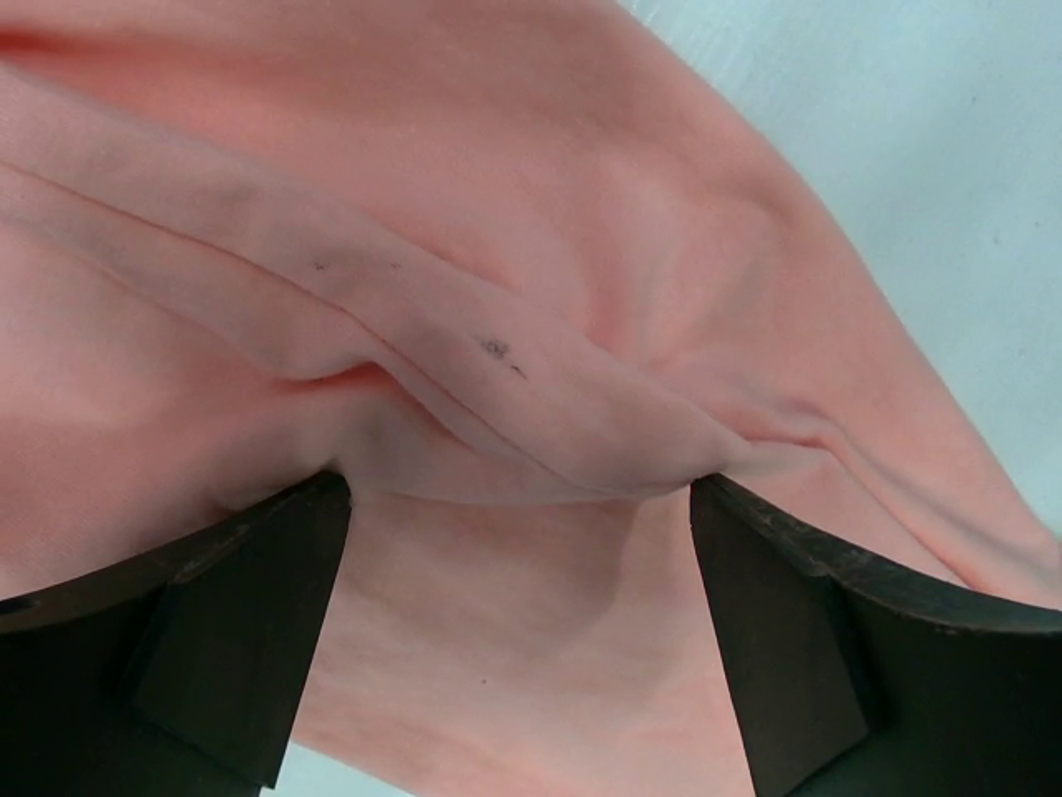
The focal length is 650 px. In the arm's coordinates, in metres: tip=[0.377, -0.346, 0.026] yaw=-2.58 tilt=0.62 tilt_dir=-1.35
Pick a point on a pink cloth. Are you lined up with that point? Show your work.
Pink cloth: pixel (458, 253)
Spot straight below the gripper: (509, 478)
Error right in the picture ≈ -0.010 m
Error up in the picture ≈ 0.051 m
Picture right, in the arm's axes = (cos(yaw), sin(yaw)) = (cos(-2.58), sin(-2.58)) = (-0.846, -0.533)
Picture up, in the arm's axes = (-sin(yaw), cos(yaw)) = (0.533, -0.846)
Move = error right × picture right + error up × picture up = -0.010 × (-0.846, -0.533) + 0.051 × (0.533, -0.846) = (0.036, -0.038) m
Goal = tip + move = (0.377, -0.346) + (0.036, -0.038) = (0.413, -0.384) m
Distance to move = √(0.036² + (-0.038)²) = 0.052 m
Lined up (within 0.02 m)? 0.052 ≥ 0.02, so no
